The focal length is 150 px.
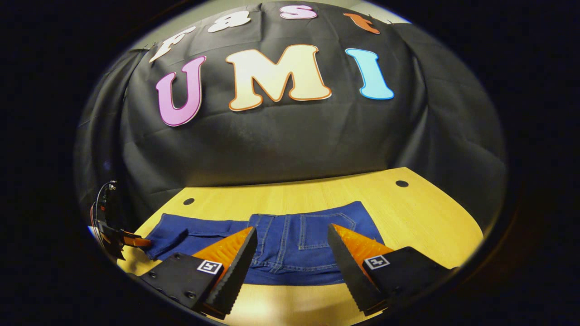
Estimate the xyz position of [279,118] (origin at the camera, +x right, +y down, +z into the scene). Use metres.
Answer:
(-0.037, -0.188, 0.473)

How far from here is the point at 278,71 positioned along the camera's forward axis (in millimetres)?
418

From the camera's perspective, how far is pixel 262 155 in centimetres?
53.1

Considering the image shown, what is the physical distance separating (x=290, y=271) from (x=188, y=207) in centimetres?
48.2

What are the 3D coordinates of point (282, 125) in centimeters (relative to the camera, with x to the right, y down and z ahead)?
(-2.7, -16.2, 48.3)

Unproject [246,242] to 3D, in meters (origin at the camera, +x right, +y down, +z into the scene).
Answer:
(-0.040, 0.077, 0.110)

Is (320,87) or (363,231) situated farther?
(320,87)

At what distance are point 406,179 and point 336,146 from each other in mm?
351

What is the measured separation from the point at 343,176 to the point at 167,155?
84.3cm

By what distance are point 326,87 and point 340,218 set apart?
0.48m

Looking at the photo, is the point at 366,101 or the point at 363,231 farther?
the point at 366,101

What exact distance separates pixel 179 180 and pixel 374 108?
984 millimetres

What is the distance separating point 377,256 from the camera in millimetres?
67

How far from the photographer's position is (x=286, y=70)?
0.42 metres

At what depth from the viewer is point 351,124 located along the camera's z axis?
19.09 inches

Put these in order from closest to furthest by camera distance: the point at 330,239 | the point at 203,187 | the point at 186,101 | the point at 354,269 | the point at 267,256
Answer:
the point at 354,269 → the point at 330,239 → the point at 267,256 → the point at 186,101 → the point at 203,187

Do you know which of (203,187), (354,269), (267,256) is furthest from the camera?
(203,187)

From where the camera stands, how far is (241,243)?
4.17 inches

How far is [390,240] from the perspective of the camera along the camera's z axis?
9.13 inches

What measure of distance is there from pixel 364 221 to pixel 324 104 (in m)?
0.43

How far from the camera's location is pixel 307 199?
1.532 feet

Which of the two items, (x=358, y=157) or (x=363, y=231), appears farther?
(x=358, y=157)

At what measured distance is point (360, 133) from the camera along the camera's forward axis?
49.7 cm
